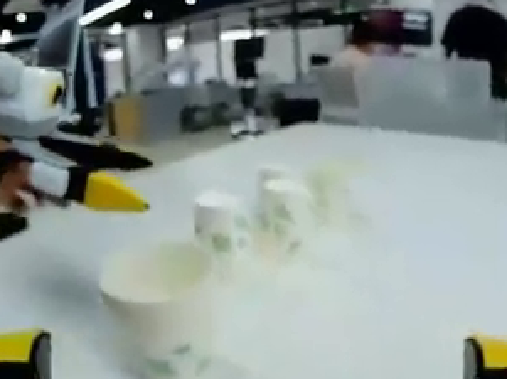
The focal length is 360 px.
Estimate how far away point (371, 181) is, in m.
0.628
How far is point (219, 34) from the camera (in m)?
5.122
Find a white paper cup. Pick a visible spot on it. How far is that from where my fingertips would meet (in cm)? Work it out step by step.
Where the fingertips would meet: at (280, 328), depth: about 12.8 cm
White paper cup: at (288, 211), depth: about 35.7 cm
Forward = object depth - fingertip depth = 35.7 - 12.8 = 22.9 cm
Right of the fingertips: about 2.7 cm
Down from the fingertips: about -2.6 cm
Total distance = sqrt(forward^2 + right^2 + down^2) = sqrt(22.9^2 + 2.7^2 + (-2.6)^2) = 23.2 cm
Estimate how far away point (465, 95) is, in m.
0.961
